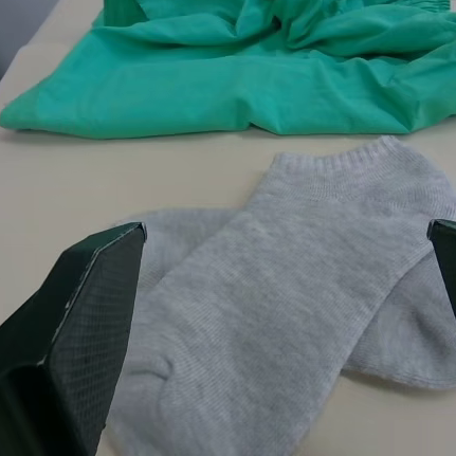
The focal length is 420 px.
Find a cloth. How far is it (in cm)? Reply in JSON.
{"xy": [243, 339], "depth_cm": 15.4}
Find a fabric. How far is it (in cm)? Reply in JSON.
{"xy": [409, 345], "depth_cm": 15.2}
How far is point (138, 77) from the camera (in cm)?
29.8
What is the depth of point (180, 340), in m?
0.16
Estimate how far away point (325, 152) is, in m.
0.25
